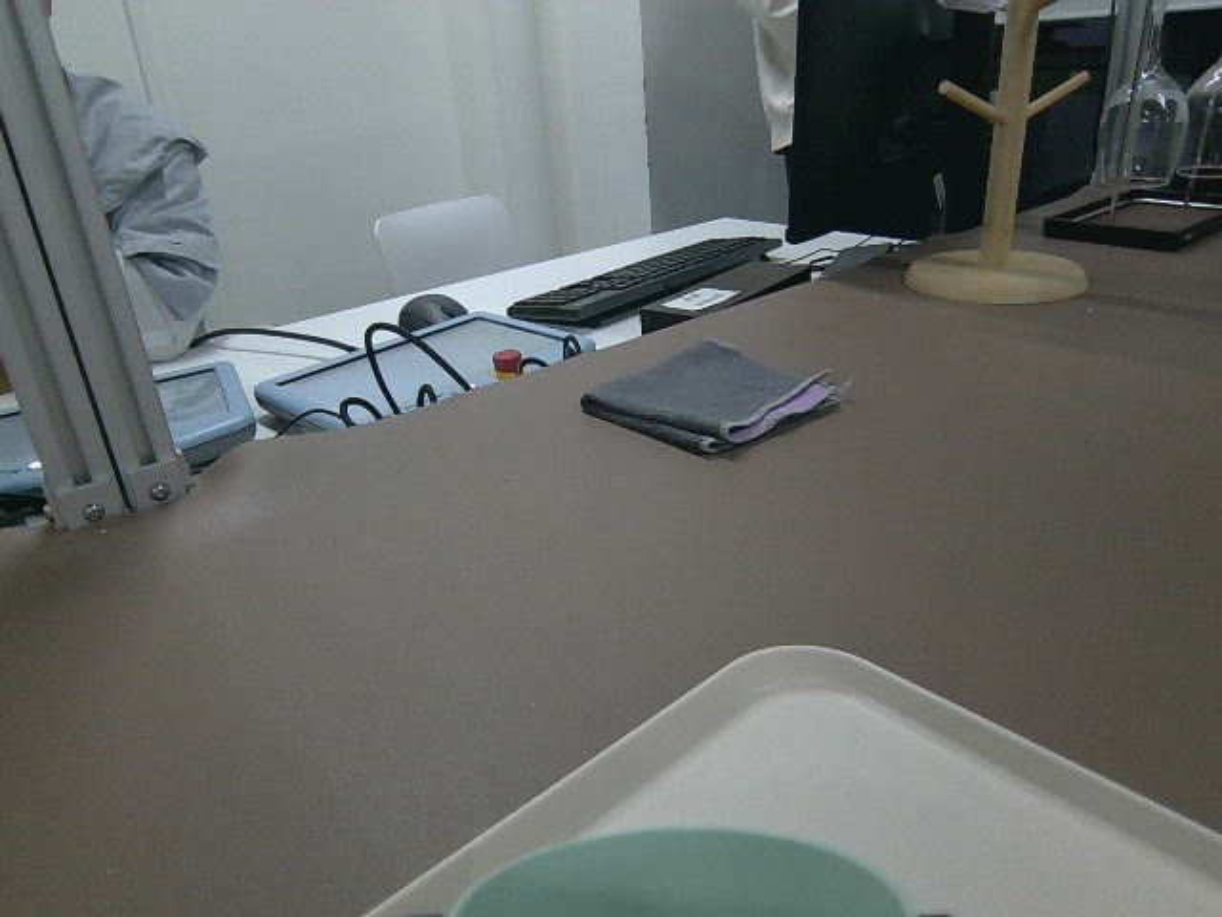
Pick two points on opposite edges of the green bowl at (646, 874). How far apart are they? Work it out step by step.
Real span ≈ 10.2 cm
Edge pixels: (495, 873), (875, 873)
Span in pixels = 875 - 495 = 380 px
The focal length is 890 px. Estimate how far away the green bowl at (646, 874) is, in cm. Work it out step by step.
Distance = focal length · real span / span in pixels = 890 · 10.2 / 380 = 23.9 cm
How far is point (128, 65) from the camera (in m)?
2.003
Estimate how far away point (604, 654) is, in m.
0.344
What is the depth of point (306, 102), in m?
2.250
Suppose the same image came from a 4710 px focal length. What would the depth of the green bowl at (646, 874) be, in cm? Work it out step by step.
Distance = focal length · real span / span in pixels = 4710 · 10.2 / 380 = 126.4 cm
